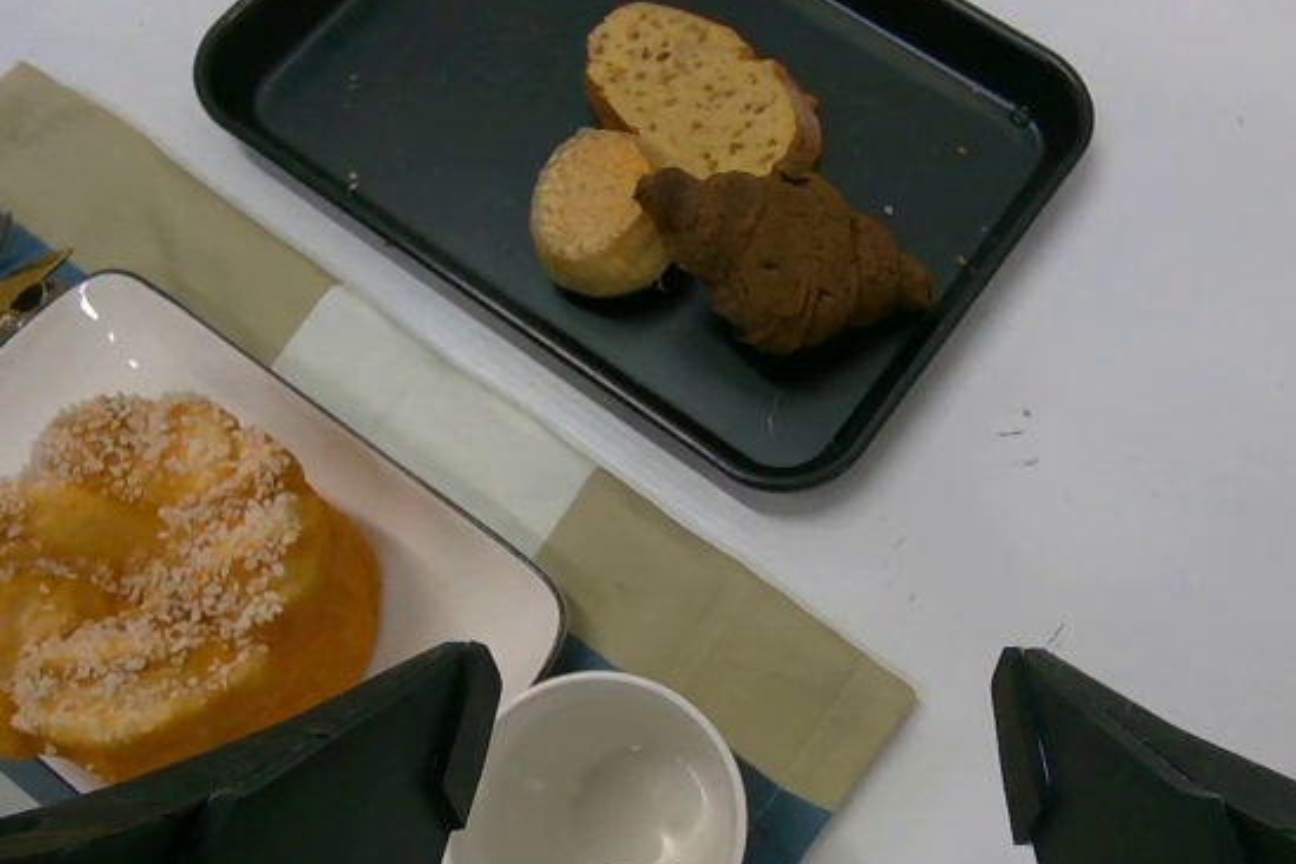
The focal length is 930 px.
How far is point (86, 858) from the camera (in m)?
0.068
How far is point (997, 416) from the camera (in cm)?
37.7
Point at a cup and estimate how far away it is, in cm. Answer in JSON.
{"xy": [596, 860], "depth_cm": 31.8}
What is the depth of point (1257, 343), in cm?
38.7
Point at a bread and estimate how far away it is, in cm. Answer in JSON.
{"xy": [673, 76], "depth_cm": 39.2}
